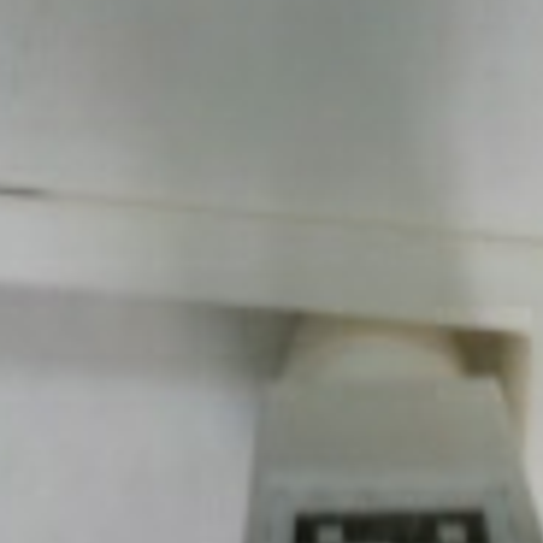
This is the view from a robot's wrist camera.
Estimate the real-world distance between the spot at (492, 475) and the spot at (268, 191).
The direct distance between the spot at (492, 475) and the spot at (268, 191) works out to 1.6 inches.

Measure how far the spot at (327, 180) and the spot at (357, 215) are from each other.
The straight-line distance between the spot at (327, 180) and the spot at (357, 215) is 0.2 inches.

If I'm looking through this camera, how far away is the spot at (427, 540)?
Along the camera's viewing axis, the spot at (427, 540) is 3.2 inches out.

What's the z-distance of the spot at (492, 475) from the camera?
The z-distance from the camera to the spot at (492, 475) is 3.4 inches.

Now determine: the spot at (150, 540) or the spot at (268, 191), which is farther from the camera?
Depth comparison of the spot at (150, 540) and the spot at (268, 191): the farther is the spot at (150, 540).

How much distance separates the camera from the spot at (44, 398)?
The estimated depth of the spot at (44, 398) from the camera is 6.0 inches.

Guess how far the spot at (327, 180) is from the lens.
The camera is separated from the spot at (327, 180) by 4.6 inches.

